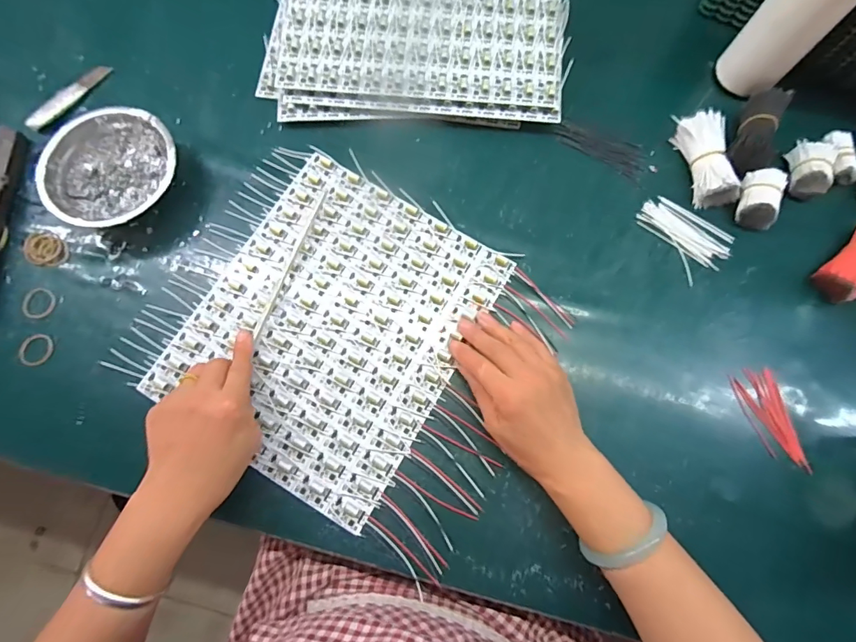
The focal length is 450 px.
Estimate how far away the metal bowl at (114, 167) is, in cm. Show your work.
Endpoints: (35, 167), (176, 167)
Real size ~ 14.1 cm
Size in pixels = 176 - 35 = 141 px
Distance = focal length * real size / size in pixels = 450 * 14.1 / 141 = 45.0 cm
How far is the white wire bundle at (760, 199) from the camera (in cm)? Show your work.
Endpoints: (770, 167), (752, 230)
Real size ~ 6.6 cm
Size in pixels = sqrt((770 - 752)**2 + (230 - 167)**2) = 66 px
Distance = focal length * real size / size in pixels = 450 * 6.6 / 66 = 45.0 cm
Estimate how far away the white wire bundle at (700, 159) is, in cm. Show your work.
Endpoints: (697, 111), (720, 206)
Real size ~ 10.0 cm
Size in pixels = sqrt((720 - 697)**2 + (206 - 111)**2) = 98 px
Distance = focal length * real size / size in pixels = 450 * 10.0 / 98 = 45.9 cm
